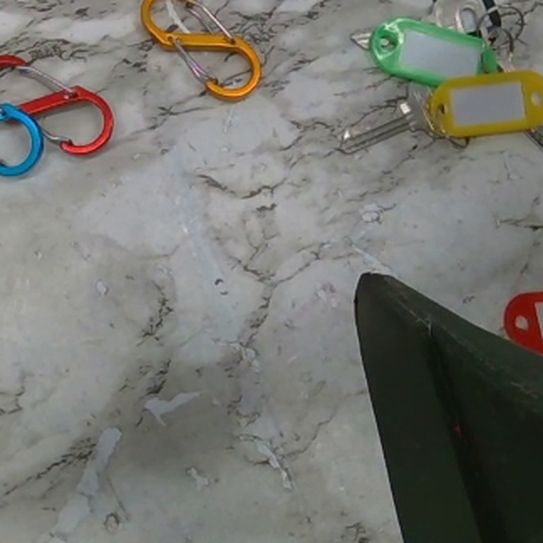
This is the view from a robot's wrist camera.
Suppose two copies of the green-tagged key located at (421,52) slid sideways at the same speed in opposite directions. Which way, right or left, is the one that exits the photo last going?
left
If only the right half of the picture were blacked out, would the yellow-tagged key located at (488,103) be mostly blacked out too?
yes
